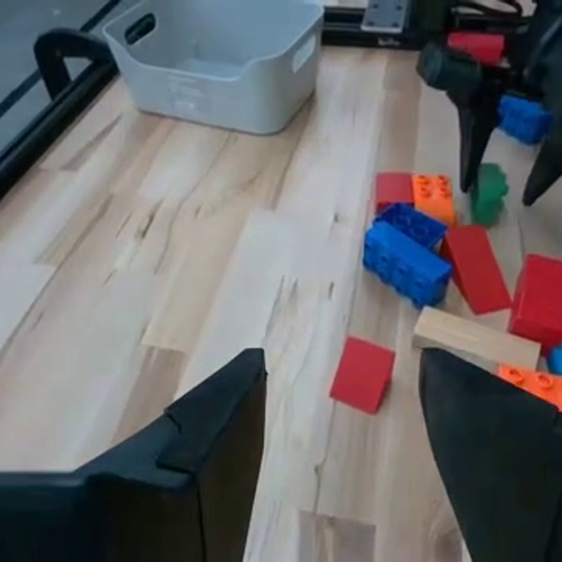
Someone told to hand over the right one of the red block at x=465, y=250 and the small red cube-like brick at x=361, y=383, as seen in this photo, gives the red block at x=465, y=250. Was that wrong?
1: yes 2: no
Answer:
2: no
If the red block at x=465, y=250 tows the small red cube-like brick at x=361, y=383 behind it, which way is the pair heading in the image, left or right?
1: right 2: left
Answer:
1: right
